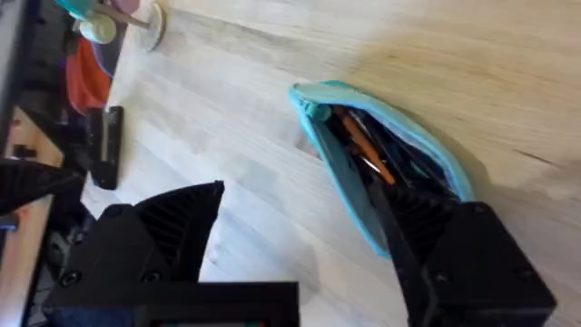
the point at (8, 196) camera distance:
25.5 cm
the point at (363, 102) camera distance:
28.9 cm
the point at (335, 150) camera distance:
32.7 cm
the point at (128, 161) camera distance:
70.3 cm
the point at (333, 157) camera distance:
31.5 cm
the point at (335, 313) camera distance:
40.1 cm
